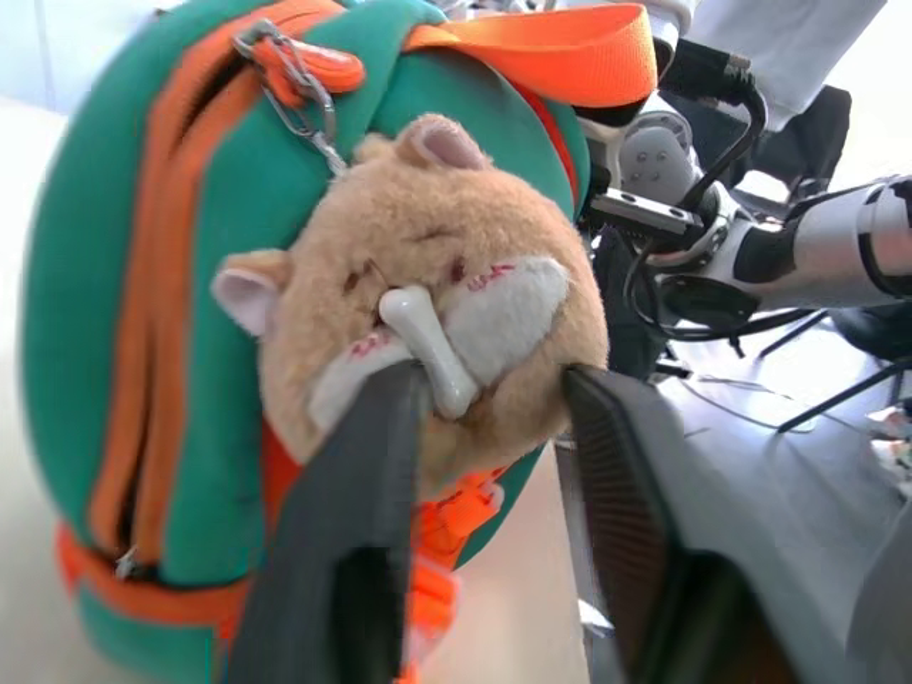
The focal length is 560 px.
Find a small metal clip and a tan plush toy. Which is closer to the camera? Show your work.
Small metal clip: at (297, 80), depth ≈ 12.1 cm
Tan plush toy: at (412, 328), depth ≈ 9.9 cm
Compare the depths: 9.9 < 12.1
Closer to the camera: tan plush toy
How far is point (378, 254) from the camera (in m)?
0.10
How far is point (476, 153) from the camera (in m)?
0.11
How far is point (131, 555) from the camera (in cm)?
14.5
